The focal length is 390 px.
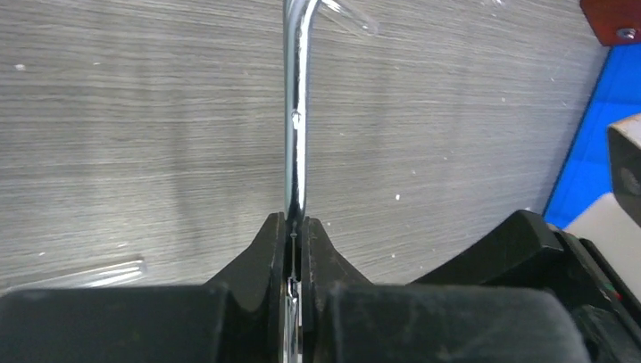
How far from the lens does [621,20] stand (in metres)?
0.464

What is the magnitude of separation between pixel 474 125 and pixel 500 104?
0.046 m

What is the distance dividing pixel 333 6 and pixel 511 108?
0.868 feet

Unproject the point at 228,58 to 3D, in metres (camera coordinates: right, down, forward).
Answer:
(-0.062, -0.082, 0.253)

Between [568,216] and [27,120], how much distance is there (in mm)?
588

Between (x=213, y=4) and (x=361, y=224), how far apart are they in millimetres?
220

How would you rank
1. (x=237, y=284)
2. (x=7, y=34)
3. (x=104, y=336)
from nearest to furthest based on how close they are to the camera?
(x=104, y=336)
(x=237, y=284)
(x=7, y=34)

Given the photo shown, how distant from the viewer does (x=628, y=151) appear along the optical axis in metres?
0.135

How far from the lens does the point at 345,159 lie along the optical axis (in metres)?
0.330

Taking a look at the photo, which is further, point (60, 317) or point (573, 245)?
point (573, 245)

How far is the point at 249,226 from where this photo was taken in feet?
0.965

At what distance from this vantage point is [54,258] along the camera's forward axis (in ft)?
0.735

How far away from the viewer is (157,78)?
232 millimetres

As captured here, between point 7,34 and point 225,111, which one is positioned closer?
point 7,34

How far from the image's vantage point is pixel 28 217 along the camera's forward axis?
211mm

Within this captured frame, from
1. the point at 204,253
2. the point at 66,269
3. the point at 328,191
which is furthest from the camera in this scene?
the point at 328,191

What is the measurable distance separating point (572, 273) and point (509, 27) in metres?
0.343

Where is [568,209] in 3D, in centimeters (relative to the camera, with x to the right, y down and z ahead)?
(32.6, 3.6, 52.5)

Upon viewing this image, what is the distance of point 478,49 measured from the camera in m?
0.391

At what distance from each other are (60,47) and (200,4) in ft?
0.277

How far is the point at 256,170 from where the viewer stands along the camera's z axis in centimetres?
28.6

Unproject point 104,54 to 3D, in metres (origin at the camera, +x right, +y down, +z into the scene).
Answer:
(-0.124, -0.073, 0.213)

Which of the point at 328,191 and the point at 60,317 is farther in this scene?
the point at 328,191
